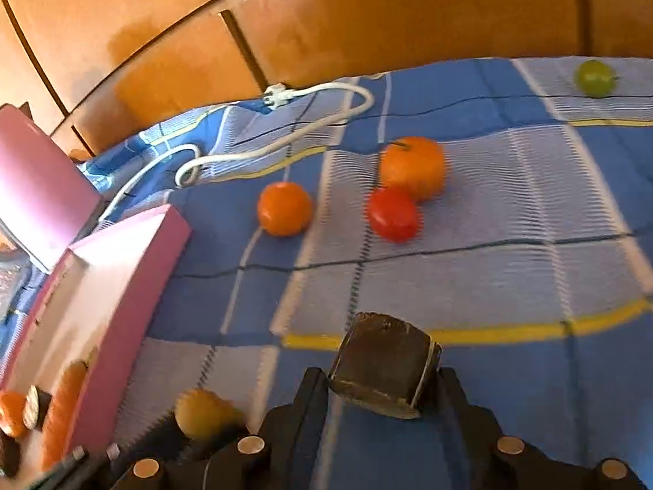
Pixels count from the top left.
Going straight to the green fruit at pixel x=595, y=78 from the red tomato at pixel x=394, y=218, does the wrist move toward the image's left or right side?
right
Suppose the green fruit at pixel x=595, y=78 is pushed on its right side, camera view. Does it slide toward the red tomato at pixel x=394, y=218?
yes
